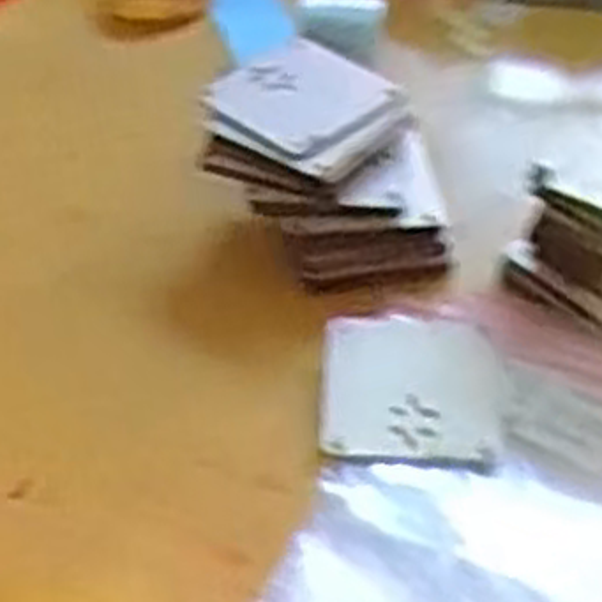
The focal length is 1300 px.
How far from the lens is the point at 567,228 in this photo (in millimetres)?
569

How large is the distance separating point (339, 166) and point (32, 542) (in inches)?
8.60

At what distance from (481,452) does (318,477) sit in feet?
0.220

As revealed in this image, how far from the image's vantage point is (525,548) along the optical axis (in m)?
0.498

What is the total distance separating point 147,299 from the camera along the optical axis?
2.002ft

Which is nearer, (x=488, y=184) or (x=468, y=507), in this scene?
(x=468, y=507)

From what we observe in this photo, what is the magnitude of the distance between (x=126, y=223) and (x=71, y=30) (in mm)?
172

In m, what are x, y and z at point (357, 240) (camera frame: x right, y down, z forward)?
(0.025, -0.027, 0.603)

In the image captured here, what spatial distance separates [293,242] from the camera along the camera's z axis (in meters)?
0.604

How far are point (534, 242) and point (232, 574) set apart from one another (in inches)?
8.05

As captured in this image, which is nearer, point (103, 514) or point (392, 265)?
point (103, 514)

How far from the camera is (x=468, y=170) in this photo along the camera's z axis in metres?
0.649

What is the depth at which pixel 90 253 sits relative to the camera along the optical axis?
63.6 cm

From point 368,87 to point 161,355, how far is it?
0.160 m

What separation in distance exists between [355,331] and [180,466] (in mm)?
97

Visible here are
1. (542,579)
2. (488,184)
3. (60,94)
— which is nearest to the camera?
(542,579)

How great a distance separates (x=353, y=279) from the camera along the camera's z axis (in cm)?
60.1

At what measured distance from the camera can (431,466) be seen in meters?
0.526

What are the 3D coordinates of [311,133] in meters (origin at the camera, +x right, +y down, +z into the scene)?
(0.004, -0.077, 0.614)

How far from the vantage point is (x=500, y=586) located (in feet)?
1.599

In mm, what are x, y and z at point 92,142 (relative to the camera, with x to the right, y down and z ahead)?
(-110, -83, 692)

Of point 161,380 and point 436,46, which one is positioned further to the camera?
point 436,46

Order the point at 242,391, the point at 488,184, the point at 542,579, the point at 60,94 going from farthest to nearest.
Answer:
1. the point at 60,94
2. the point at 488,184
3. the point at 242,391
4. the point at 542,579
